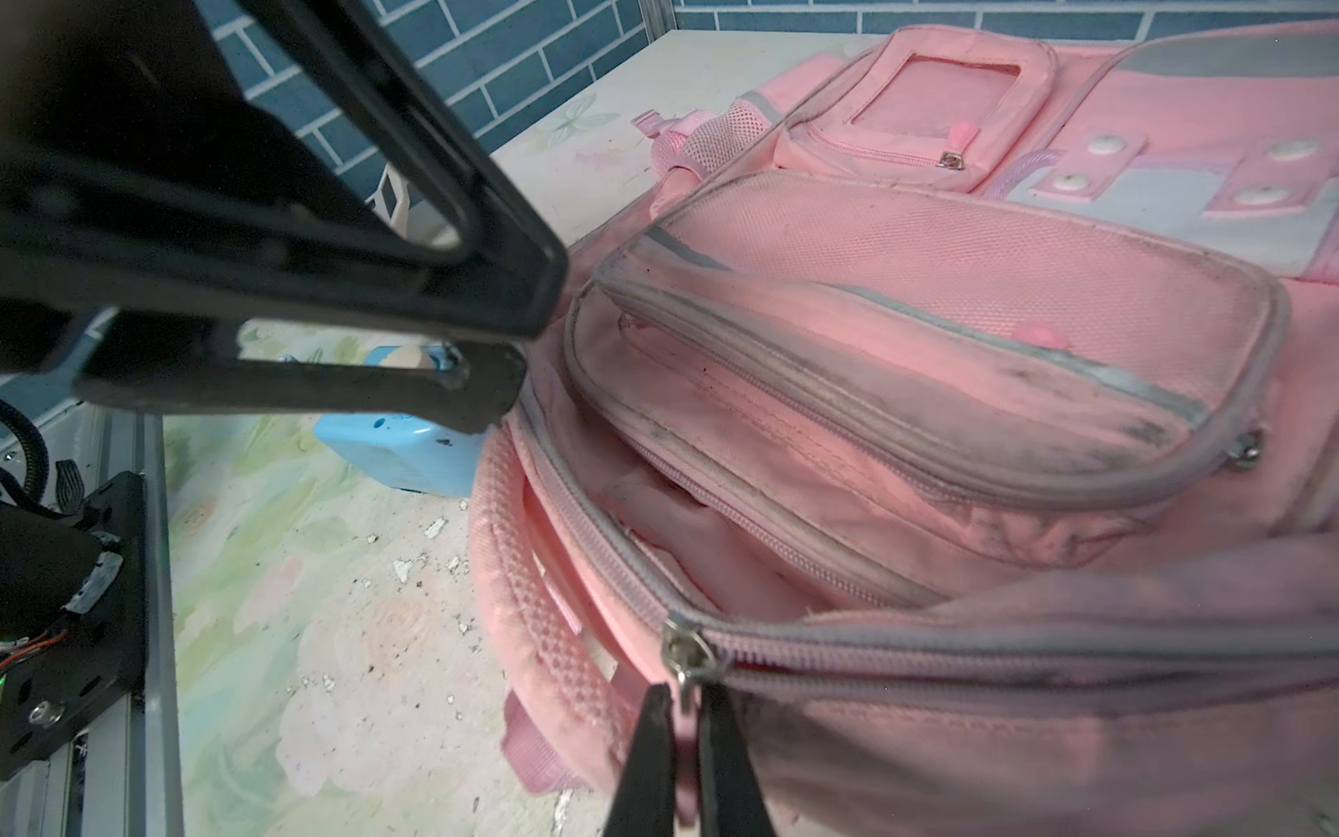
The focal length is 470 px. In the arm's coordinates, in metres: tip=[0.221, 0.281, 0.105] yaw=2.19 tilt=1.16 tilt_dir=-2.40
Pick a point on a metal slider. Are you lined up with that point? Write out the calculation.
Metal slider: at (684, 653)
Going straight down, the gripper lands at: (676, 707)
Error right in the image ≈ 0.006 m
Error up in the image ≈ 0.005 m
Image right, in the arm's axes = (cos(yaw), sin(yaw)) = (cos(2.19), sin(2.19)) = (-0.580, 0.814)
Image up, in the arm's axes = (-sin(yaw), cos(yaw)) = (-0.814, -0.580)
Move = error right × image right + error up × image up = 0.006 × (-0.580, 0.814) + 0.005 × (-0.814, -0.580) = (-0.008, 0.002) m
New position = tip + move = (0.221, 0.281) + (-0.008, 0.002) = (0.213, 0.283) m
Distance to move = √((-0.008)² + 0.002²) = 0.008 m
Lined up (within 0.02 m)? 0.008 < 0.02, so yes
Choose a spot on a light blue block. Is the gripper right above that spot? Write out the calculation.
Light blue block: at (405, 448)
Going straight down, the gripper lands at: (676, 707)
Error right in the image ≈ -0.139 m
Error up in the image ≈ 0.114 m
Image right, in the arm's axes = (cos(yaw), sin(yaw)) = (cos(2.19), sin(2.19)) = (-0.580, 0.814)
Image up, in the arm's axes = (-sin(yaw), cos(yaw)) = (-0.814, -0.580)
Move = error right × image right + error up × image up = -0.139 × (-0.580, 0.814) + 0.114 × (-0.814, -0.580) = (-0.012, -0.179) m
New position = tip + move = (0.221, 0.281) + (-0.012, -0.179) = (0.209, 0.102) m
Distance to move = √((-0.012)² + (-0.179)²) = 0.179 m
Lined up (within 0.02 m)? 0.179 ≥ 0.02, so no
